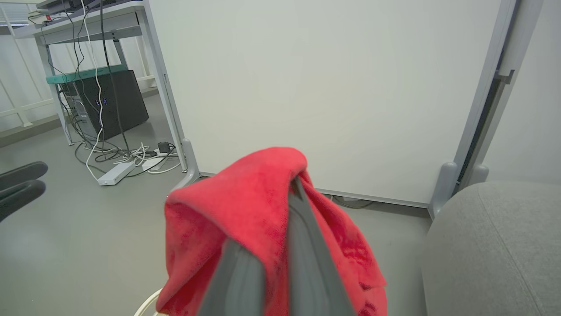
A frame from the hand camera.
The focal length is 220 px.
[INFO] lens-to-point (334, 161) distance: 745mm
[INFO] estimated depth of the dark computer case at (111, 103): 1623mm
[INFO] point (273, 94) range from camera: 700mm
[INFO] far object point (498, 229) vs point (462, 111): point (462, 111)
